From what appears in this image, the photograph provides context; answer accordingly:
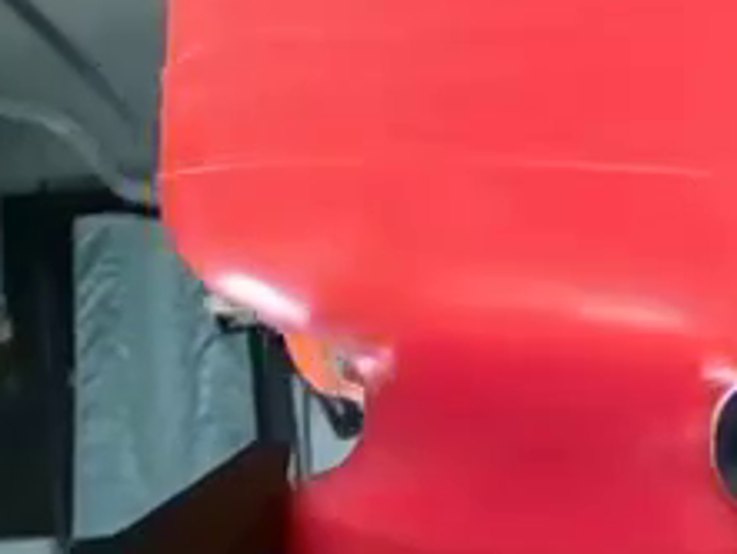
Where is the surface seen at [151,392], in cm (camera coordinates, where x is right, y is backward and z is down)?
(-92.3, -468.9, 49.6)

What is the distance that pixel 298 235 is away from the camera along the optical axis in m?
0.084

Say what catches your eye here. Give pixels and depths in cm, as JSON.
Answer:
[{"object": "red bottle", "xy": [581, 195], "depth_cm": 7.7}]

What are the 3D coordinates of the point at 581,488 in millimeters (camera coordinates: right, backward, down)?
(17, -83, 16)

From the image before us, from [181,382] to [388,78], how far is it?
4.716 m

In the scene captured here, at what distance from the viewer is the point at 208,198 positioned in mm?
88

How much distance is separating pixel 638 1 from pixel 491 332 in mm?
26

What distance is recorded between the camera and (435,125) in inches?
3.11

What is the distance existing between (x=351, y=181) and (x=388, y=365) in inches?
0.61

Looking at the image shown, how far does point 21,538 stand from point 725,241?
4135 mm

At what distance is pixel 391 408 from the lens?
0.087m

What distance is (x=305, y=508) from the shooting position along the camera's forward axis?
92mm

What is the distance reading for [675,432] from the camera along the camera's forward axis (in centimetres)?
8.4

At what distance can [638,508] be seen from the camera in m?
0.082

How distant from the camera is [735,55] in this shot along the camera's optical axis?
0.077m
